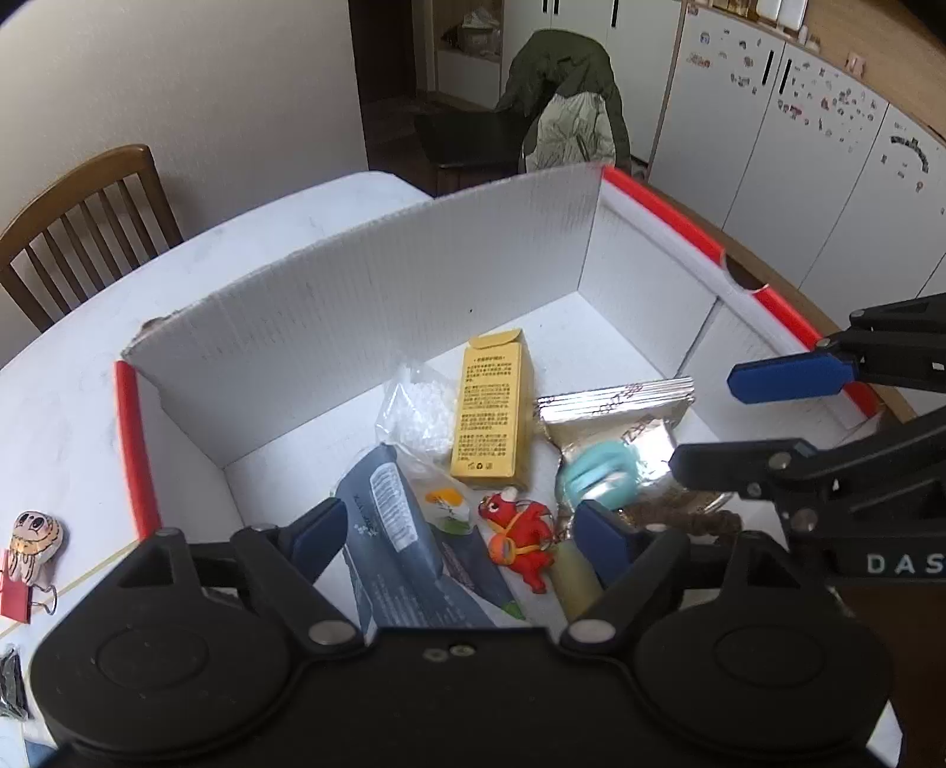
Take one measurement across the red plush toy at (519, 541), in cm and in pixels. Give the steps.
Actual span ≈ 3.0 cm
Endpoints: (488, 549), (552, 533)
Span in the image = √((552 − 488)² + (549 − 533)²) = 66 px
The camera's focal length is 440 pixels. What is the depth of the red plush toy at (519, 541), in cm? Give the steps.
Distance = focal length × actual span ÷ span in the image = 440 × 3.0 ÷ 66 = 20.0 cm
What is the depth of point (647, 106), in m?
1.40
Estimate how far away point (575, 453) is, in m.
0.21
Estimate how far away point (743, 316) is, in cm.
19.0
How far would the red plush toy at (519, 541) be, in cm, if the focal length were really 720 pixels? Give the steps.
Distance = focal length × actual span ÷ span in the image = 720 × 3.0 ÷ 66 = 32.7 cm
